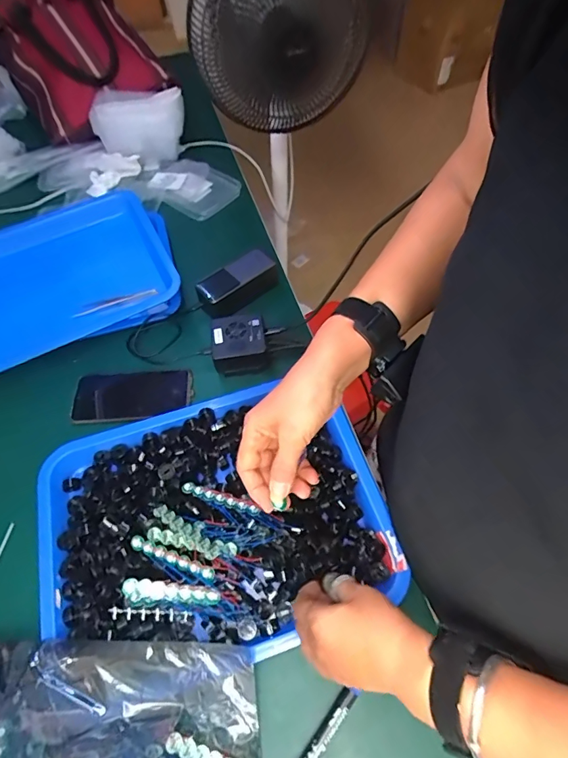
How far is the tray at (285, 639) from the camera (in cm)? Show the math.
Edge pixels: (37, 562), (407, 565)
Real size ~ 42.7 cm
Apparent size = sqrt((407 - 37)**2 + (565 - 562)**2) = 370 px
Focal length ~ 440 px
Depth = focal length * real size / apparent size = 440 * 42.7 / 370 = 50.8 cm
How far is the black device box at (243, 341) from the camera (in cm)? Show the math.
Edge pixels: (240, 315), (239, 374)
Real size ~ 8.5 cm
Apparent size = sqrt((240 - 239)**2 + (374 - 315)**2) = 59 px
Depth = focal length * real size / apparent size = 440 * 8.5 / 59 = 63.4 cm
